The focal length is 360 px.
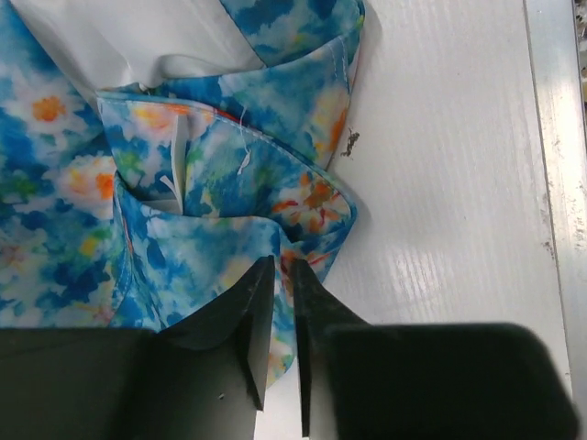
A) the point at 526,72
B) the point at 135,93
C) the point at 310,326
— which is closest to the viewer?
the point at 310,326

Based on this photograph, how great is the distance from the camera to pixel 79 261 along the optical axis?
17.0 centimetres

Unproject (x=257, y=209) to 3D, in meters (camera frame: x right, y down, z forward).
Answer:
(-0.016, -0.007, 0.151)

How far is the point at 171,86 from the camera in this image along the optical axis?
141 millimetres

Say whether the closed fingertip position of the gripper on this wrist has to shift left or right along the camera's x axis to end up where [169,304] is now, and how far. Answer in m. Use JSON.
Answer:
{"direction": "left", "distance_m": 0.049}

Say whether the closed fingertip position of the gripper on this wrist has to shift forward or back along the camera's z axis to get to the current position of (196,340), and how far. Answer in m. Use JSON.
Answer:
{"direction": "back", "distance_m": 0.083}

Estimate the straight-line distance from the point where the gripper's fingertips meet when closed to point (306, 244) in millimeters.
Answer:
16

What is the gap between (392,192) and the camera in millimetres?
157

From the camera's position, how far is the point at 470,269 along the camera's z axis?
0.512ft

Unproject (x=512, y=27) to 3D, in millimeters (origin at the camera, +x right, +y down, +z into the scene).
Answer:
(75, -68, 123)

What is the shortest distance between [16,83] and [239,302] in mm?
133

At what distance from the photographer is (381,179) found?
0.156 m

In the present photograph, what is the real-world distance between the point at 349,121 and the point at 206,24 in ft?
0.218

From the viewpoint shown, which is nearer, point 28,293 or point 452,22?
point 452,22

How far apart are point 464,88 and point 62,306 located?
19.0 cm

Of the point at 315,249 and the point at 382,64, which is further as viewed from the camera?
the point at 315,249

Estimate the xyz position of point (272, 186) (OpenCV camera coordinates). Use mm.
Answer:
(-10, -16, 153)

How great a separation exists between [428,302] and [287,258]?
0.071 metres

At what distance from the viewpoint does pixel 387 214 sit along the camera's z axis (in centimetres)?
16.1

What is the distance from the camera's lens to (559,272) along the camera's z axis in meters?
0.144

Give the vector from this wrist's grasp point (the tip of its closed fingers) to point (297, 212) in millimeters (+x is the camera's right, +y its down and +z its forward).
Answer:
(7, -22, 11)

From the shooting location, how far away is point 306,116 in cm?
14.1

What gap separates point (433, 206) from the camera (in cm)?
15.3

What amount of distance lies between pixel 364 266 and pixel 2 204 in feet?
0.538

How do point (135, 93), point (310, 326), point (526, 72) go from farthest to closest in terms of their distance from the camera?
point (135, 93)
point (526, 72)
point (310, 326)

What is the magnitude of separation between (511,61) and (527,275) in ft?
0.278

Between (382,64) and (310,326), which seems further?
(382,64)
